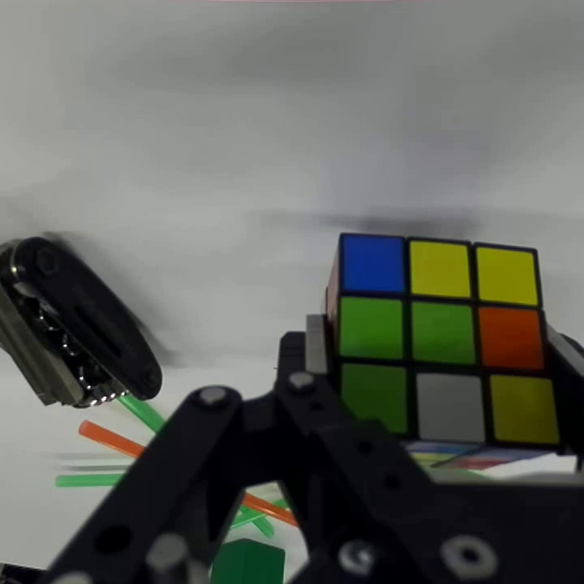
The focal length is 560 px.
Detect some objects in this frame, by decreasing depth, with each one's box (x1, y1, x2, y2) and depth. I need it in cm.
1. green plastic stick: [55, 474, 286, 538]; 41.8 cm
2. green plastic stick: [118, 394, 165, 433]; 30.0 cm
3. orange plastic stick: [79, 420, 297, 526]; 28.0 cm
4. green plastic block: [411, 302, 475, 365]; 14.8 cm
5. green plastic block: [339, 297, 404, 359]; 14.7 cm
6. green plastic block: [341, 363, 408, 434]; 13.9 cm

